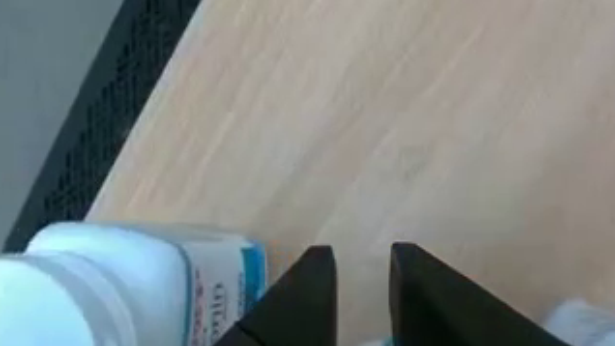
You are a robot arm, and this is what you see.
Prompt: As seen in the photo, which lies farther from the camera: pixel (412, 259) or pixel (180, 198)?
Response: pixel (180, 198)

Prompt: What's the straight distance from pixel (528, 165) over to pixel (412, 259) in mm? Digits only.
Response: 75

Prompt: I want to know how far pixel (244, 105) is from the camera. Measure in mm. Digits only.
Response: 177

Prompt: Please tell me the depth of pixel (544, 82) as seen from the camera. Measure in mm. Digits only.
Response: 160

Prompt: I'm wondering how far pixel (391, 35) is from pixel (544, 82). Measure in mm. Digits only.
Response: 41

Prompt: Estimate how far pixel (320, 20) lies from pixel (244, 105) in the physical scene. Measure in mm. Digits only.
Response: 32

